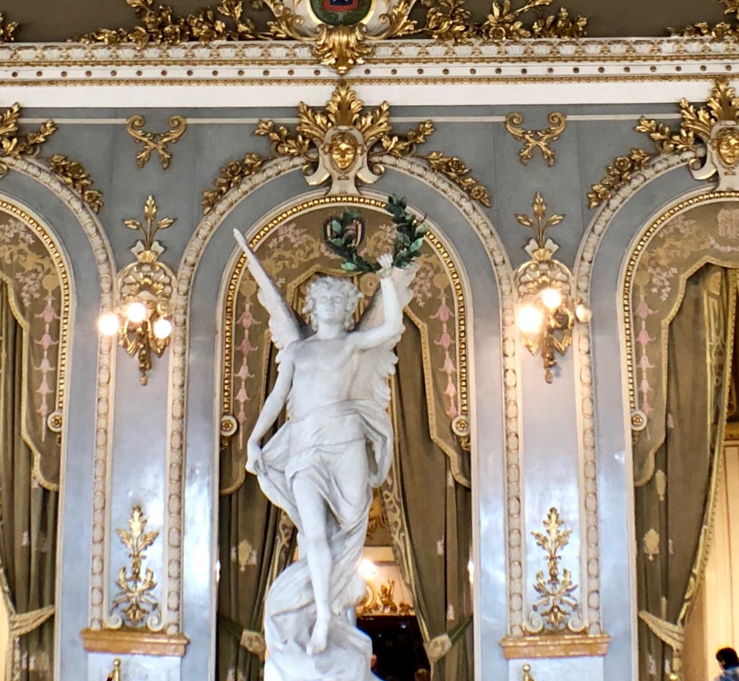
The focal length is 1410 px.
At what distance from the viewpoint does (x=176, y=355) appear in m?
11.5

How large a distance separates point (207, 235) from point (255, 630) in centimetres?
317

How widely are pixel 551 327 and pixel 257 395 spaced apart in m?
2.43

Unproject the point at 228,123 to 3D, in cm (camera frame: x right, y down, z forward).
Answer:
(-121, -186, 1197)

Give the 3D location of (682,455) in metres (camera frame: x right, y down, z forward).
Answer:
(2.49, 0.90, 11.43)

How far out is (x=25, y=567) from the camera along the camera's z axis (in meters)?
11.3

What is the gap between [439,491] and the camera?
11423 mm

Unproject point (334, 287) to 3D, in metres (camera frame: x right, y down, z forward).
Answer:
(-0.22, -0.33, 8.79)

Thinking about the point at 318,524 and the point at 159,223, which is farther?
the point at 159,223

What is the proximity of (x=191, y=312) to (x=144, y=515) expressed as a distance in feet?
5.46

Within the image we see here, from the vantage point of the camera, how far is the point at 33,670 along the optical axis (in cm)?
1121

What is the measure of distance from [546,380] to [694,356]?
1.25 meters

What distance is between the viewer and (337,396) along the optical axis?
342 inches

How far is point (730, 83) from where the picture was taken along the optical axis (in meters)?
11.9

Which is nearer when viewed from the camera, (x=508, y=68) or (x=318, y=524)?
(x=318, y=524)

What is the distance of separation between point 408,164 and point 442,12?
137cm

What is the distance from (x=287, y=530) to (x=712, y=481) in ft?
11.1

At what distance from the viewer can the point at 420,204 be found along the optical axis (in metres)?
11.8

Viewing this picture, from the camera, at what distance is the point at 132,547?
36.8 feet

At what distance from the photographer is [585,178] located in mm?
11813
